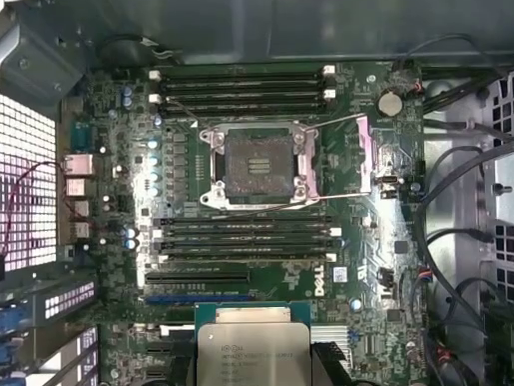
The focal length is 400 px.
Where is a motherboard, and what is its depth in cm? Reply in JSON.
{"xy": [248, 183], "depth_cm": 34.4}
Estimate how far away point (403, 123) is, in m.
0.343
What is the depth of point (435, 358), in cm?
33.4
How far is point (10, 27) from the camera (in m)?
0.217
